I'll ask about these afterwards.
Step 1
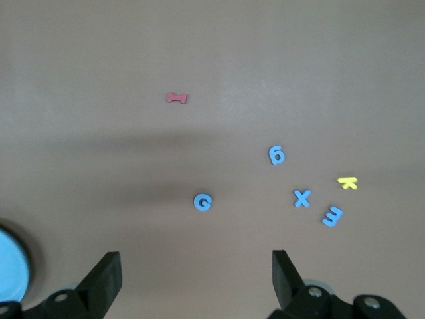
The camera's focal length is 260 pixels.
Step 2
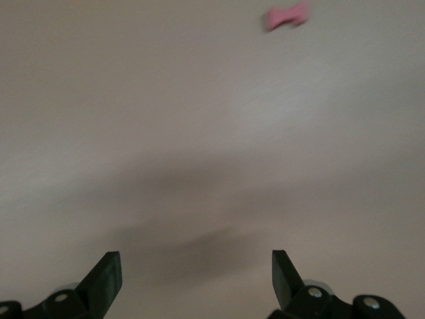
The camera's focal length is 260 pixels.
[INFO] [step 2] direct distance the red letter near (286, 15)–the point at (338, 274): 9.5in
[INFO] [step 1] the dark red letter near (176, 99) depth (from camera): 17.6in
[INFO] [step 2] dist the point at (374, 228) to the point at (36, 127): 13.0in
